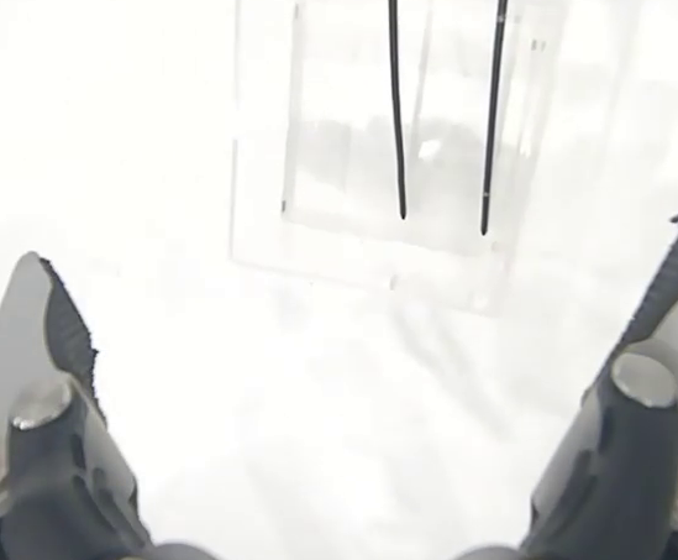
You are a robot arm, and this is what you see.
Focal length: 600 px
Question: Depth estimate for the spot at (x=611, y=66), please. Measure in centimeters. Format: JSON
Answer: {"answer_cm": 17.0}

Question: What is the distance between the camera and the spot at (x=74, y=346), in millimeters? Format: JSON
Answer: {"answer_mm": 99}

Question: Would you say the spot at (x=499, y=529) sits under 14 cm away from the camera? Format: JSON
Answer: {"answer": false}

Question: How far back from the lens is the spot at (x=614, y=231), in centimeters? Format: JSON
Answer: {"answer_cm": 19.1}

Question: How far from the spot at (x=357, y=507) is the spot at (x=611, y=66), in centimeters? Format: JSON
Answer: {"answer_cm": 21.7}

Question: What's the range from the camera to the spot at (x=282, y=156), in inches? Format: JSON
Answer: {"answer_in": 8.4}

